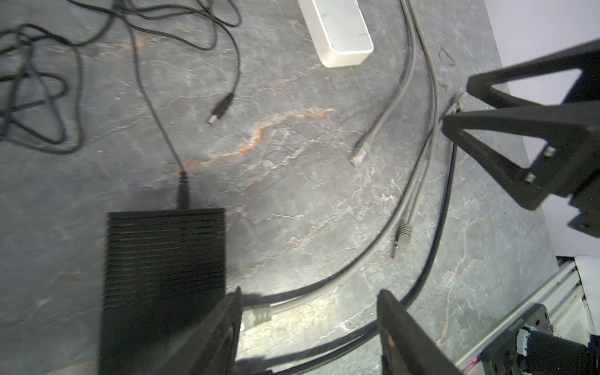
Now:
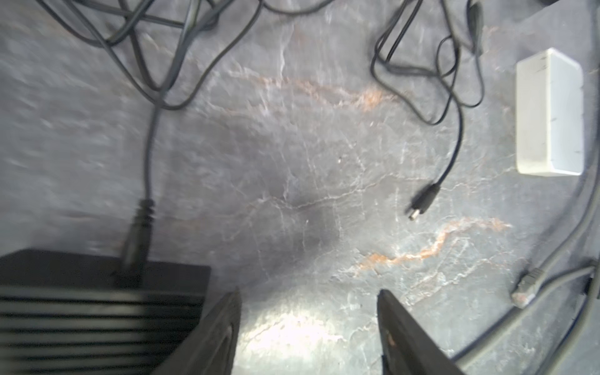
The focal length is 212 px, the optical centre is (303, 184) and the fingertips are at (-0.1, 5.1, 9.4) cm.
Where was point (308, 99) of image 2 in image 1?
[64, 58]
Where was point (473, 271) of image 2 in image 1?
[303, 151]
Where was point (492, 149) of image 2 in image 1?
[289, 55]
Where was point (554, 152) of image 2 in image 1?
[333, 39]
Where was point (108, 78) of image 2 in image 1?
out of view
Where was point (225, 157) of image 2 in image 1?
out of view
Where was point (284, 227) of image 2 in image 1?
[75, 160]
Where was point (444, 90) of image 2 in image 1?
[210, 19]
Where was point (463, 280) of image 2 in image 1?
[294, 160]
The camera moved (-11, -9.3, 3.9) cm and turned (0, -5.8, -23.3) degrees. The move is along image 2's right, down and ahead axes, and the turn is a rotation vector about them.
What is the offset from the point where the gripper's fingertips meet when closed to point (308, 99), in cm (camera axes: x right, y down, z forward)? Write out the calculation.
In image 1: (64, 58)
Lens distortion: small
Corrected for the turn = (64, 58) rotated by (0, 5.8, 23.3) degrees = (168, -4)
Disparity in x = 168 - 308 = -140 px
Pixels from centre = 168 - 303 = -135 px
Depth = (focal length · move right - pixels from centre · move ahead) / disparity = (212 · (-11) - (-135) · 3.9) / (-140) = (-2332 - (-526.5)) / (-140) = -1805.5 / (-140) = 12.9 cm
Right of the camera ≈ 0.3 cm
Down from the camera ≈ -4.8 cm
From the fingertips = (right, down, depth) - fingertips = (0.3, -4.8, 12.9) - (-0.1, 5.1, 9.4) = (0.4, -9.9, 3.5) cm
Would closing now pinch that exact spot? no
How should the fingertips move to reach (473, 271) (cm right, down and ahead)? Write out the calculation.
In image 1: (303, 151)
Lens distortion: small
Corrected for the turn = (303, 151) rotated by (0, 5.8, 23.3) degrees = (337, 158)
Disparity in x = 337 - 473 = -136 px
Pixels from centre = 337 - 303 = 34 px
Depth = (focal length · move right - pixels from centre · move ahead) / disparity = (212 · (-11) - 34 · 3.9) / (-136) = (-2332 - 132.6) / (-136) = -2464.6 / (-136) = 18.1 cm
Right of the camera ≈ 14.6 cm
Down from the camera ≈ 7.0 cm
From the fingertips = (right, down, depth) - fingertips = (14.6, 7.0, 18.1) - (-0.1, 5.1, 9.4) = (14.7, 1.9, 8.7) cm
Would closing now pinch that exact spot? no
